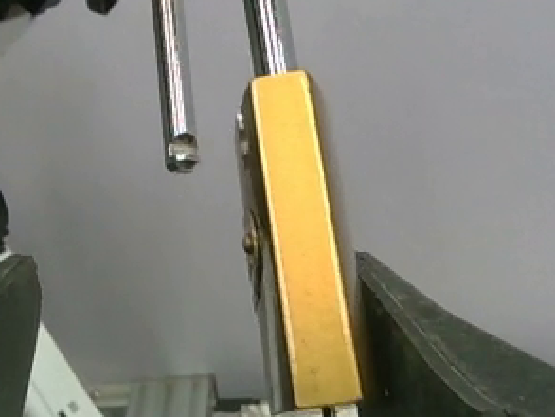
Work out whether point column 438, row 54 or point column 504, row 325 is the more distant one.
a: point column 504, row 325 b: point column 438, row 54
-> a
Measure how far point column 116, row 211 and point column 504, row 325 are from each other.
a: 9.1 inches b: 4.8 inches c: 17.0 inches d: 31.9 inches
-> c
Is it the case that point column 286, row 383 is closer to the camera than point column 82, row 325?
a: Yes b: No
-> a
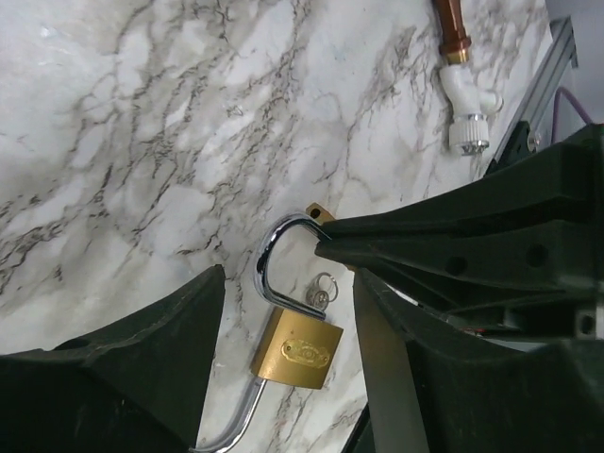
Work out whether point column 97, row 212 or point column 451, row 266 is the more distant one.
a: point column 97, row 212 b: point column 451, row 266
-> a
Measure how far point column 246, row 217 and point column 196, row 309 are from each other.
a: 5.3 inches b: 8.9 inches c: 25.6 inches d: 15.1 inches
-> a
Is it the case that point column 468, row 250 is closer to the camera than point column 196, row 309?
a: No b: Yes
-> a
